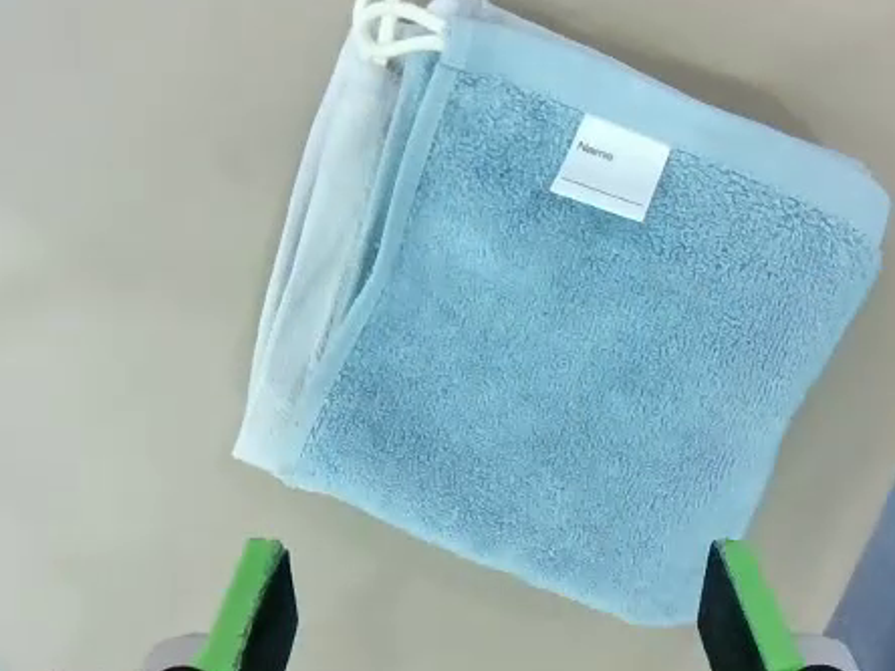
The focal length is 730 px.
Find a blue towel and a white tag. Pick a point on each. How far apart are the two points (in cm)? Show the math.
Blue towel: at (555, 385), depth: about 25.3 cm
White tag: at (609, 170), depth: about 24.1 cm
Gap in the image plane: about 7.5 cm
Depth gap = 25.3 - 24.1 = 1.2 cm
Total distance = sqrt(gap in the image plane^2 + depth gap^2) = sqrt(7.5^2 + 1.2^2) = 7.6 cm
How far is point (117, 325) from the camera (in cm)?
31.1
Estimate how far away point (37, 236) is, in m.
0.307
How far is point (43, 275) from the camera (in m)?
0.311
